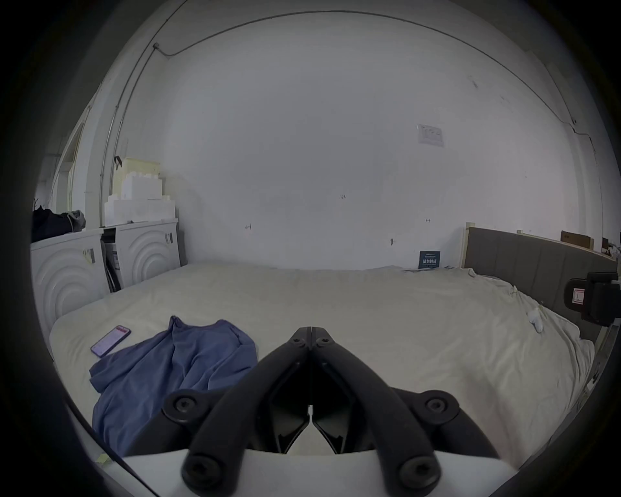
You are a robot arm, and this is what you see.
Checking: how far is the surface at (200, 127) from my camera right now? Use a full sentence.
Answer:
In camera coordinates, the surface at (200, 127) has a depth of 112.0 cm.
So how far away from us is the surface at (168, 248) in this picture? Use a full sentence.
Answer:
The z-distance from the camera to the surface at (168, 248) is 106.3 cm.
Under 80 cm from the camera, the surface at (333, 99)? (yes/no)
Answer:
no
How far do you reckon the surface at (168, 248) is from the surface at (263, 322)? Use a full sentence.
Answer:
The distance from the surface at (168, 248) to the surface at (263, 322) is 106.1 cm.
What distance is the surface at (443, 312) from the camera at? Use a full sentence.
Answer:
The estimated depth of the surface at (443, 312) from the camera is 52.6 cm.
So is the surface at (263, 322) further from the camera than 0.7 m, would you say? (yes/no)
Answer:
no
